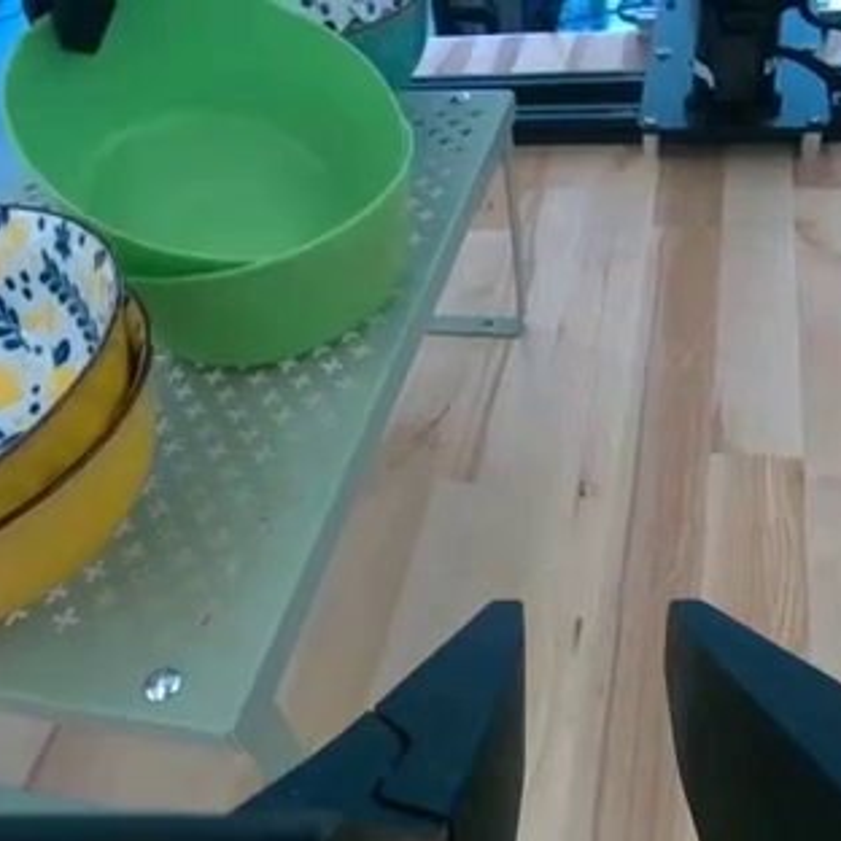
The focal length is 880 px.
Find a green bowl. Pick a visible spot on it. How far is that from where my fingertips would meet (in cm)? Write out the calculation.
Where the fingertips would meet: pixel (602, 646), depth ~ 11.0 cm
Green bowl: pixel (219, 138), depth ~ 30.6 cm
Ahead = object depth - fingertip depth = 30.6 - 11.0 = 19.6 cm
Right of the fingertips ~ -11.6 cm
Down from the fingertips ~ -14.4 cm
Straight-line distance = sqrt(ahead**2 + right**2 + down**2) = sqrt(19.6**2 + (-11.6)**2 + (-14.4)**2) = 26.9 cm
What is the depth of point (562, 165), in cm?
60.1
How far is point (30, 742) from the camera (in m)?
0.359
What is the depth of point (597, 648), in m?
0.360
